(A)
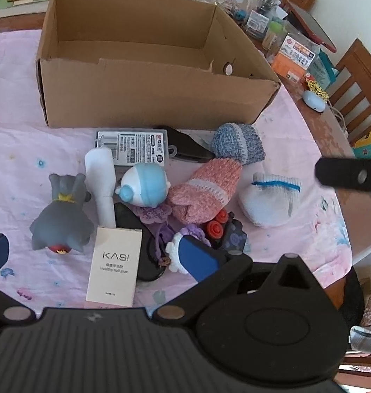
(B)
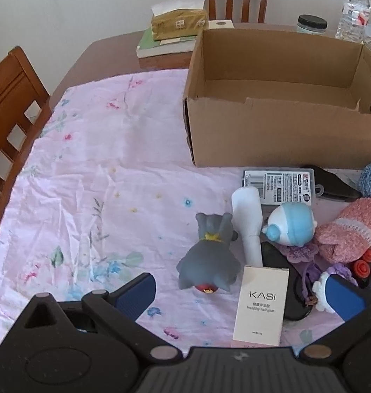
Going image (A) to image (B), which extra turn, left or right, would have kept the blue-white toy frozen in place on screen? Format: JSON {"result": "right"}
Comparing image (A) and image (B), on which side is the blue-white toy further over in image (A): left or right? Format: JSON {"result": "left"}
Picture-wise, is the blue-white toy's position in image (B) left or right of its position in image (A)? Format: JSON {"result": "right"}
